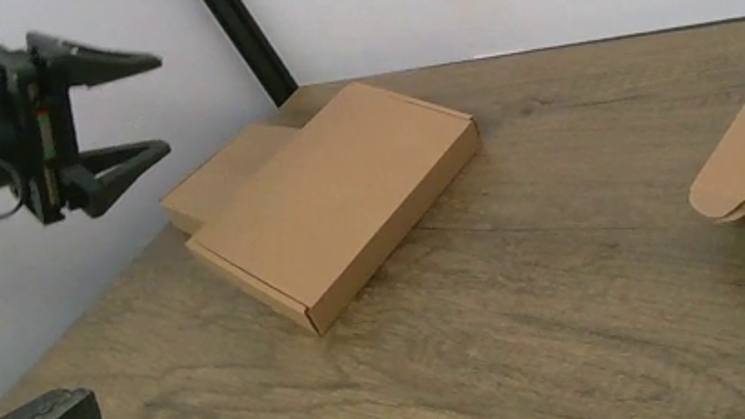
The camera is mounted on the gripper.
Is the measured width of the box at x=325, y=210 below 10in?
Yes.
where is the box at x=325, y=210 relative to the black frame rail at x=268, y=64 in camera left/right, up/down, forward/back terms?
4.8in to the right; 6.7in down; 14.8in back.
